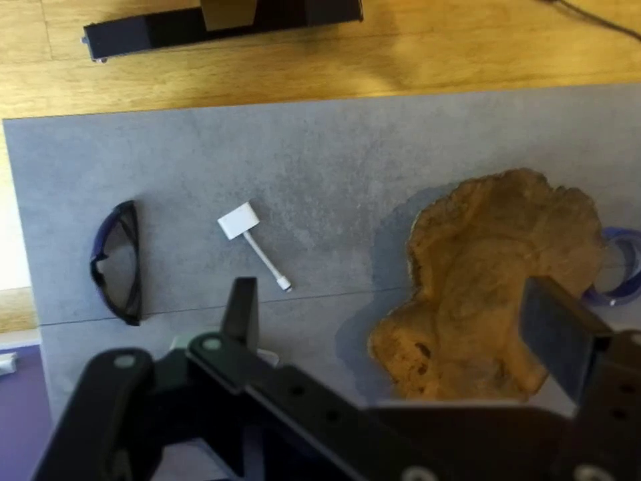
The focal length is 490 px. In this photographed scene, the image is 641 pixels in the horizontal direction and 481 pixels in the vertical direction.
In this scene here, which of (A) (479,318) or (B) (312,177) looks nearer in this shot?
(B) (312,177)

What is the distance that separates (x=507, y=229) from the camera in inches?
23.27

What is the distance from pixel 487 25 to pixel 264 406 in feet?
4.878

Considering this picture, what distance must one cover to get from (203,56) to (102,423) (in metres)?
1.280

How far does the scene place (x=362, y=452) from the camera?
0.243 ft

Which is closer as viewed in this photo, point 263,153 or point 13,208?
point 263,153

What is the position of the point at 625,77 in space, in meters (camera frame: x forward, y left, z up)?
(1.470, -0.882, 0.473)

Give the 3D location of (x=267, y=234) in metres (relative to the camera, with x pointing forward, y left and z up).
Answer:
(0.559, 0.061, 0.007)

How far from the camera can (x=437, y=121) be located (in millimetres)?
569

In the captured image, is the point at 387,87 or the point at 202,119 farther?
the point at 387,87

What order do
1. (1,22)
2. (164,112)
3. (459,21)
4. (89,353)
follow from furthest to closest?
(459,21) → (1,22) → (89,353) → (164,112)

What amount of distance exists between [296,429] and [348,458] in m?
0.012

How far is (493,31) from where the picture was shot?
4.486 ft

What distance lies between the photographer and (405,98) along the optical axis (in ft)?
1.825

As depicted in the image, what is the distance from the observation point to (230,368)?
105 millimetres

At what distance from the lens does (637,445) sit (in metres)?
0.078

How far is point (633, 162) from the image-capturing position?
0.619m

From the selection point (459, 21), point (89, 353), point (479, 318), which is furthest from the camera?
point (459, 21)

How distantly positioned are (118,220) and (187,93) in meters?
0.823

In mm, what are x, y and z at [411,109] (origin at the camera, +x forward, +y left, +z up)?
(561, -102, 148)

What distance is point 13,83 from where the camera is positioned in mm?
1165

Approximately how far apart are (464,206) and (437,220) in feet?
0.106

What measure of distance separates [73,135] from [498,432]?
52.7 cm
